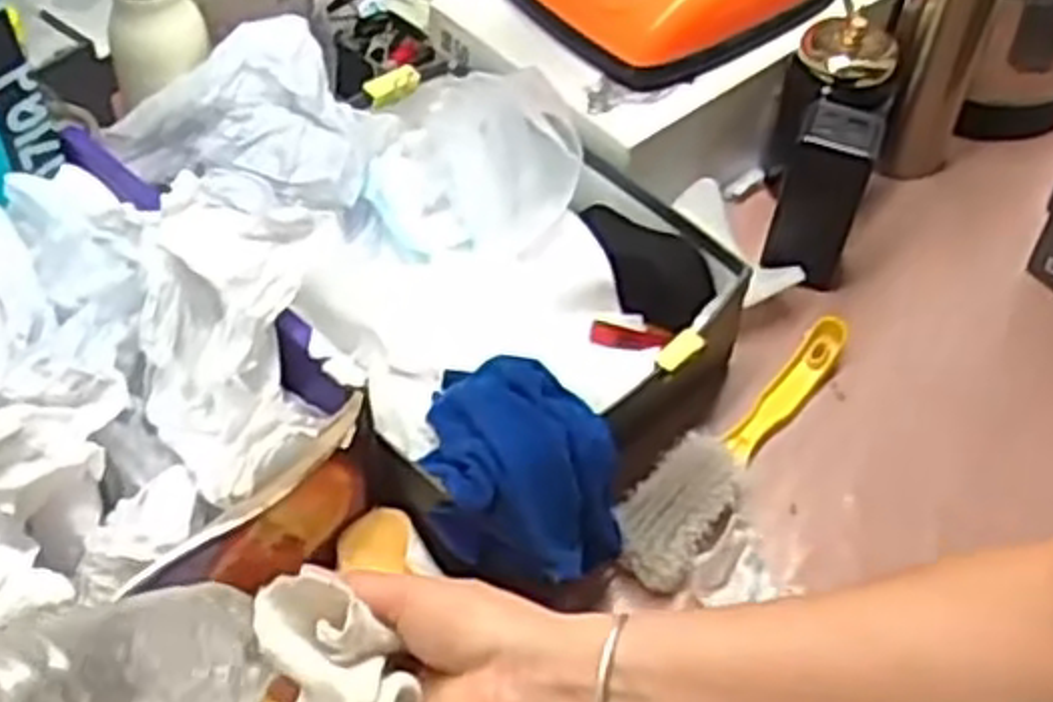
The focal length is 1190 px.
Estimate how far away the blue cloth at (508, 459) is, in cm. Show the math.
Edges: (519, 357), (519, 589)
True size ≈ 13.2 cm
Size in pixels = 589 - 357 = 232 px
Distance = focal length * true size / size in pixels = 1190 * 13.2 / 232 = 67.7 cm
